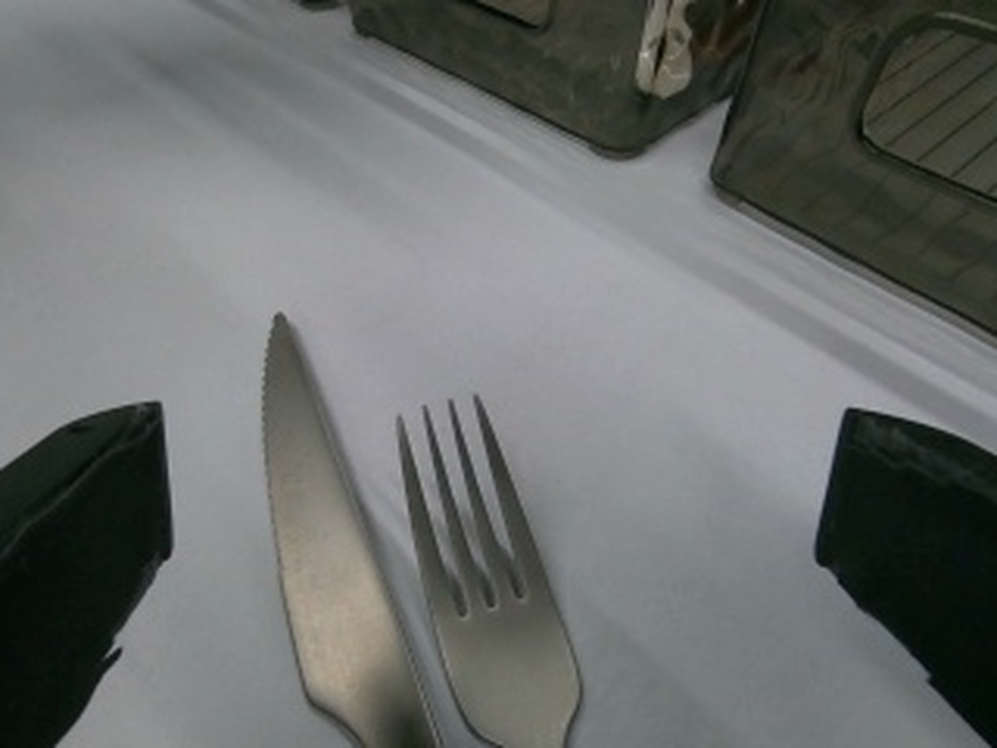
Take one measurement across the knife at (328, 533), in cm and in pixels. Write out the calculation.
True size ≈ 1.8 cm
Edges: (278, 550), (361, 523)
Size in pixels = √((361 - 278)² + (550 - 523)²) = 87 px
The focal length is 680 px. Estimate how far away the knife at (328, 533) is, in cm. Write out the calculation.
Depth = focal length · true size / size in pixels = 680 · 1.8 / 87 = 14.1 cm
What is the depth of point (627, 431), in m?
0.154
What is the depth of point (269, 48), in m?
0.289
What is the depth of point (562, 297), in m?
0.182
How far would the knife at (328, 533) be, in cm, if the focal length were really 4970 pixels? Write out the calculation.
Depth = focal length · true size / size in pixels = 4970 · 1.8 / 87 = 102.8 cm
